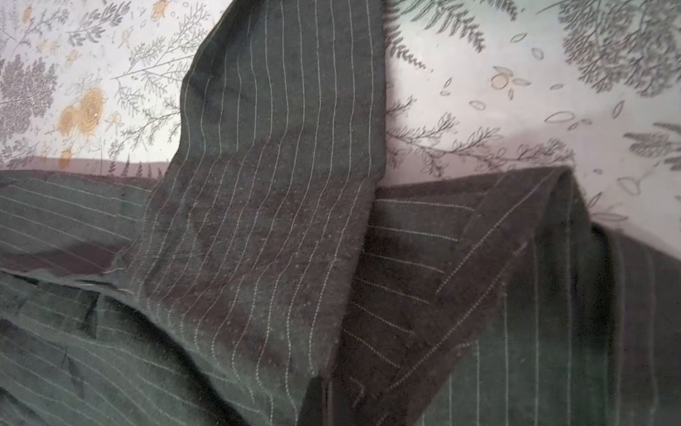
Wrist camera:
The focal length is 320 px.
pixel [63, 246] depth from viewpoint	10.7 in.
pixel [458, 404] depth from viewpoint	5.5 in.
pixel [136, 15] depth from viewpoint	11.5 in.
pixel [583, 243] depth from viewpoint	5.2 in.
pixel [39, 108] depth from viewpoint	13.7 in.
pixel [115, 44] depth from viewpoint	11.8 in.
